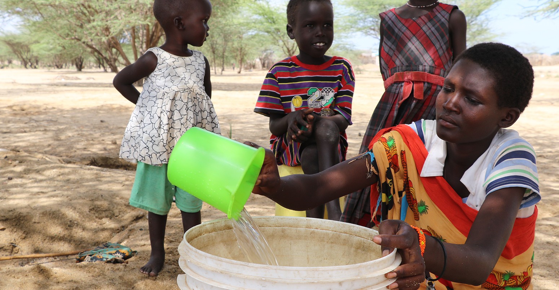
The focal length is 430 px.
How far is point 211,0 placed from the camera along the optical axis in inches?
554

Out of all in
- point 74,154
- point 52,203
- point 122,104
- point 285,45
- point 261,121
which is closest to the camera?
point 52,203

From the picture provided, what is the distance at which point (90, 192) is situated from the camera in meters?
3.08

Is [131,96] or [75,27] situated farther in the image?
[75,27]

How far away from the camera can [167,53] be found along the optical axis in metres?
2.19

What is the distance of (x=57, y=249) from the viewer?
2.54 meters

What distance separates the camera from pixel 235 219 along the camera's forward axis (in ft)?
3.52

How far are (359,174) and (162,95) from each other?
3.74 ft

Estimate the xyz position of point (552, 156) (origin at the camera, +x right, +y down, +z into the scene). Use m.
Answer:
(3.34, 0.13, 5.31)

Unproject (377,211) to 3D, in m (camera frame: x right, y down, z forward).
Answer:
(0.37, 0.25, 1.63)

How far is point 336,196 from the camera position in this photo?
145 cm

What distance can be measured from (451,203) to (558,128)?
23.8 feet

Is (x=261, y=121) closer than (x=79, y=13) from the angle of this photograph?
Yes

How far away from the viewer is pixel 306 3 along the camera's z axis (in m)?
2.32

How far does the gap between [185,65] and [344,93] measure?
2.85ft

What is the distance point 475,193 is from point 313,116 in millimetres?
958

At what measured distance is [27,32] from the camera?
28.8 metres

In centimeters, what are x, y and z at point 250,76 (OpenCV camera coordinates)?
(-177, -422, 2677)

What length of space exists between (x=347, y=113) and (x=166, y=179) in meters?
1.02

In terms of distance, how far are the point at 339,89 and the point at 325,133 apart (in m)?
0.37

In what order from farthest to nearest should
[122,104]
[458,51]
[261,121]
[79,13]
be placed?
[79,13] > [122,104] > [261,121] > [458,51]

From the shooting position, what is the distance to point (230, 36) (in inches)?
1260

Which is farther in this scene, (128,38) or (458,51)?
(128,38)
